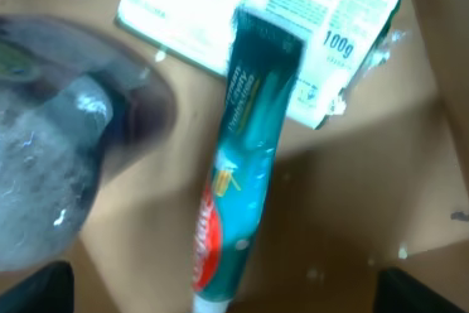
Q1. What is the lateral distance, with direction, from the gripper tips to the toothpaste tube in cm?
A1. right by 1.3

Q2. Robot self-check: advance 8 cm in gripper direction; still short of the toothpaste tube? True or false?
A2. False

